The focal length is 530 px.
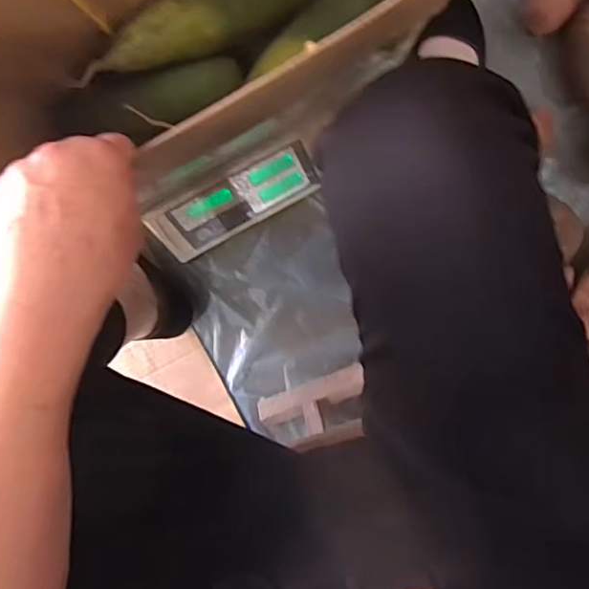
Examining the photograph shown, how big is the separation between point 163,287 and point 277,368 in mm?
189

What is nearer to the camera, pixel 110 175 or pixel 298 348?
pixel 110 175

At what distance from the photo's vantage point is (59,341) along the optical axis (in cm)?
25.5

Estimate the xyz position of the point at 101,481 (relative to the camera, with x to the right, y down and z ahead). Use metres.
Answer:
(-0.153, 0.145, 0.460)

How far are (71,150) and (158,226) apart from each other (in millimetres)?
362

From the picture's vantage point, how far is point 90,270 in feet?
0.846

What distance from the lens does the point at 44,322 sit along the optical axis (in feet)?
0.813

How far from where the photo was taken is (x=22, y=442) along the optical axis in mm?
257

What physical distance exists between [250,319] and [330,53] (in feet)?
1.470

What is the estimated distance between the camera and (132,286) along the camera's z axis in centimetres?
59.4

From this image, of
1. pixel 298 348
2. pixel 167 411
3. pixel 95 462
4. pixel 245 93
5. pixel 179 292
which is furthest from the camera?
pixel 298 348

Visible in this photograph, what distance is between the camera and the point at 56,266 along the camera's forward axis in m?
0.249

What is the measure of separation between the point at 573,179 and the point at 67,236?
0.628 m

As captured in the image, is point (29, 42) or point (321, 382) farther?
point (321, 382)

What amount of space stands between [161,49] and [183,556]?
0.437 metres

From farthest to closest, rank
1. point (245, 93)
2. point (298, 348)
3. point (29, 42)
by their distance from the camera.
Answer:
point (298, 348) → point (29, 42) → point (245, 93)

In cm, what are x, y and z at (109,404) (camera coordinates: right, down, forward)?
(-15.3, 8.7, 46.7)

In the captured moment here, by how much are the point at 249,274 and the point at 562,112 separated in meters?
0.450

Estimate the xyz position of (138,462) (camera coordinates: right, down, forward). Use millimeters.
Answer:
(-132, 138, 484)

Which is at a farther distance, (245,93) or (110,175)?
(245,93)

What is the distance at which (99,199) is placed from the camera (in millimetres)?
260

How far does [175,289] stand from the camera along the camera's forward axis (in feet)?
2.114

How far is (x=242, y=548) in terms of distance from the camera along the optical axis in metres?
0.528
